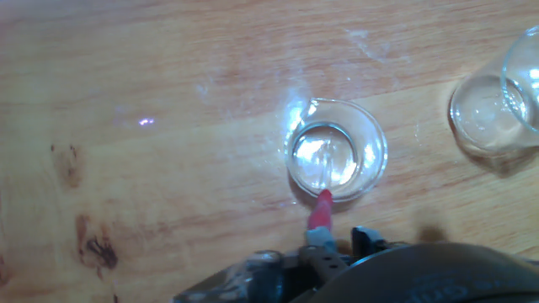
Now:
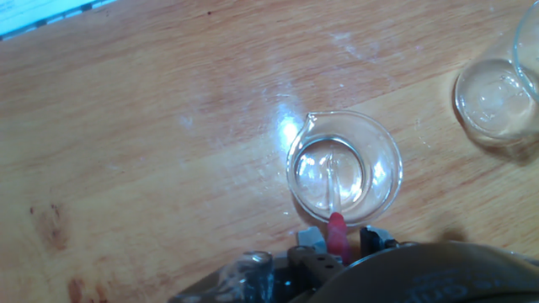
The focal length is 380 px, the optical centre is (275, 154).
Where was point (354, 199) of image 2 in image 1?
[342, 182]
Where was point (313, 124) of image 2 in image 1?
[315, 109]
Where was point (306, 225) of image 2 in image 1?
[296, 200]
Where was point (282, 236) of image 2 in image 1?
[274, 206]
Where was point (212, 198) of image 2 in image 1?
[215, 163]
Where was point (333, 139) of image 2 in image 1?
[333, 126]
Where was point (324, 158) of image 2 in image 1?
[322, 143]
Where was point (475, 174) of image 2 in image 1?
[457, 178]
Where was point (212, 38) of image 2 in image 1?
[237, 17]
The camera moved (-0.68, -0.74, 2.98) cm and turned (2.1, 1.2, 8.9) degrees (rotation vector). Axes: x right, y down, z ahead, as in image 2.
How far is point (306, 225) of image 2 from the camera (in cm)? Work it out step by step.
Match in image 1: (296, 200)
Lens distortion: small
Corrected for the turn = (296, 200) rotated by (-2.1, -1.2, -8.9) degrees = (296, 211)
Disparity in y = 211 - 225 = -14 px
Pixels from centre = 211 - 154 = 57 px
Depth = (focal length * move down - pixels from centre * move ahead) / disparity = (380 * (-0.74) - 57 * 2.98) / (-14) = (-281.2 - 169.86) / (-14) = -451.06 / (-14) = 32.2 cm
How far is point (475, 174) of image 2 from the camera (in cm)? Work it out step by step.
Match in image 1: (457, 178)
Lens distortion: small
Corrected for the turn = (457, 178) rotated by (-2.1, -1.2, -8.9) degrees = (450, 164)
Disparity in x = 450 - 475 = -25 px
Pixels from centre = 450 - 275 = 175 px
Depth = (focal length * move right - pixels from centre * move ahead) / disparity = (380 * (-0.68) - 175 * 2.98) / (-25) = (-258.4 - 521.5) / (-25) = -779.9 / (-25) = 31.2 cm
